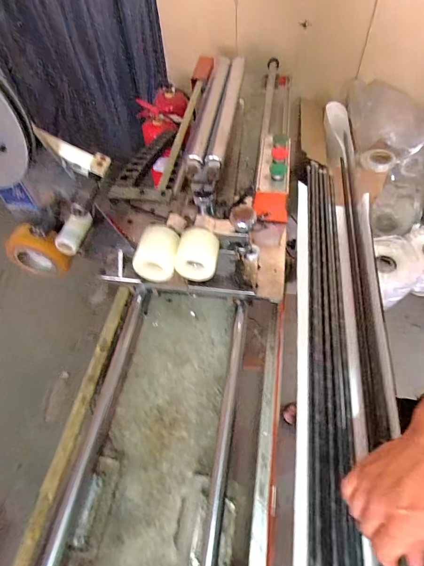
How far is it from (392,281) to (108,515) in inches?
51.32

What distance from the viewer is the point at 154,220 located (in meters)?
0.83

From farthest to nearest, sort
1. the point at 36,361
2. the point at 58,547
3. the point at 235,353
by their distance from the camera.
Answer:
1. the point at 36,361
2. the point at 235,353
3. the point at 58,547

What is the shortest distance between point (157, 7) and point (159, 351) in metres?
1.72

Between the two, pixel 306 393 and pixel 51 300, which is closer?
pixel 306 393

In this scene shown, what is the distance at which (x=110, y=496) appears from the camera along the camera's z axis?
573mm

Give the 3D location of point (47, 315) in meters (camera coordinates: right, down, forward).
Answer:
(-0.836, 0.166, 1.691)

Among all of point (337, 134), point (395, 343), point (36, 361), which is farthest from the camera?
point (337, 134)

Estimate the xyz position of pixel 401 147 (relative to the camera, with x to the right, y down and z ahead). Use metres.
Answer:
(0.951, -0.680, 1.676)

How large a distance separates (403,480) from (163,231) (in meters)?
0.47

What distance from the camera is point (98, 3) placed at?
5.191 ft

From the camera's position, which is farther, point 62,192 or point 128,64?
point 128,64

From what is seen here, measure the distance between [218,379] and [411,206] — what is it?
151.7 cm

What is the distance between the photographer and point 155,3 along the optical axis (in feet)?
5.15

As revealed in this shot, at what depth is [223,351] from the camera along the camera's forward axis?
28.92 inches

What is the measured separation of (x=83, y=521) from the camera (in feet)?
1.81

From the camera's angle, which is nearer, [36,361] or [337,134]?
[36,361]

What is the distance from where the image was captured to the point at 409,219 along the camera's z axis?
171.1 centimetres

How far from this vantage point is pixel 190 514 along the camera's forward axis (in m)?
0.55

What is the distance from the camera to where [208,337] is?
2.469 ft

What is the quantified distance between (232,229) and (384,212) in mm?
1379

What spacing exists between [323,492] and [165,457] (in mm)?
280

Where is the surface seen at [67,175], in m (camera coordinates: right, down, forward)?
(-0.250, -0.185, 0.577)
